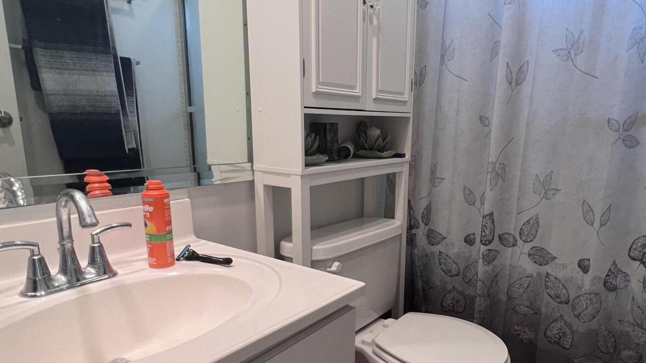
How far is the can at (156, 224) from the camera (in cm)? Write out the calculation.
Edge pixels: (153, 180), (162, 268)
True size ~ 18.4 cm
Size in pixels = sqrt((162 - 153)**2 + (268 - 180)**2) = 88 px
Focal length ~ 410 px
Depth = focal length * true size / size in pixels = 410 * 18.4 / 88 = 85.7 cm
